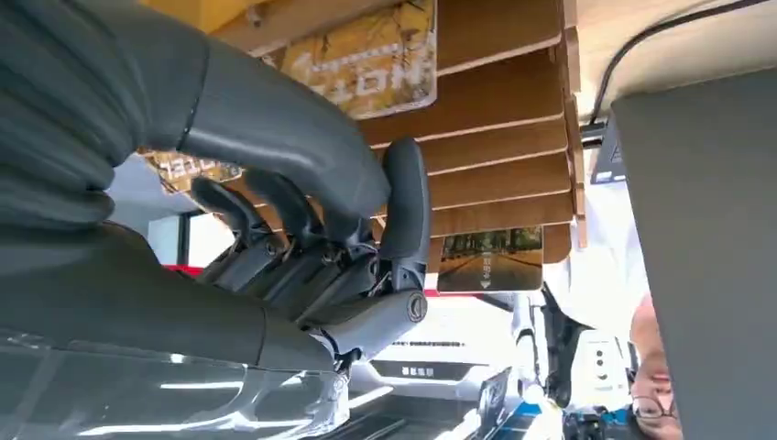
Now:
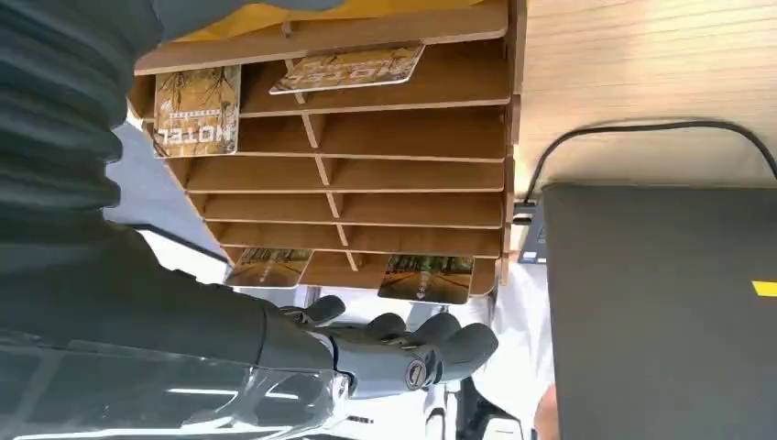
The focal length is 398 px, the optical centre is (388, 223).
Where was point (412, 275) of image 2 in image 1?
[472, 259]
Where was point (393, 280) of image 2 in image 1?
[451, 268]
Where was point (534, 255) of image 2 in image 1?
[609, 174]
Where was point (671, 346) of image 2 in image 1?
out of view
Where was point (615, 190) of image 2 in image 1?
[710, 87]
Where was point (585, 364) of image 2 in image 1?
[696, 316]
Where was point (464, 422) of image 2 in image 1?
[554, 337]
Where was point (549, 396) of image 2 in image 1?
[645, 307]
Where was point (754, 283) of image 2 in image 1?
out of view
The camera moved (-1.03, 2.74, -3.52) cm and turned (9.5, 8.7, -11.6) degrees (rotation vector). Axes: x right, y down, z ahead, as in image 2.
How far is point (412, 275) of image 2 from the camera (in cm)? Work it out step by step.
Same point in image 1: (472, 259)
Lens distortion: small
Corrected for the turn = (472, 259) rotated by (-9.5, -8.7, 11.6) degrees = (397, 336)
Shift in y = 336 - 275 = 61 px
Pixels from centre = 336 - 223 = 113 px
Depth = (focal length * move down - pixels from centre * move ahead) / shift = (398 * 2.74 - 113 * (-3.52)) / 61 = (1090.52 - (-397.76)) / 61 = 1488.28 / 61 = 24.4 cm
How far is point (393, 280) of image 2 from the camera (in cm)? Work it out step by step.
Same point in image 1: (451, 268)
Lens distortion: small
Corrected for the turn = (451, 268) rotated by (-9.5, -8.7, 11.6) degrees = (374, 342)
Shift in y = 342 - 280 = 62 px
Pixels from centre = 342 - 223 = 119 px
Depth = (focal length * move down - pixels from centre * move ahead) / shift = (398 * 2.74 - 119 * (-3.52)) / 62 = (1090.52 - (-418.88)) / 62 = 1509.4 / 62 = 24.3 cm
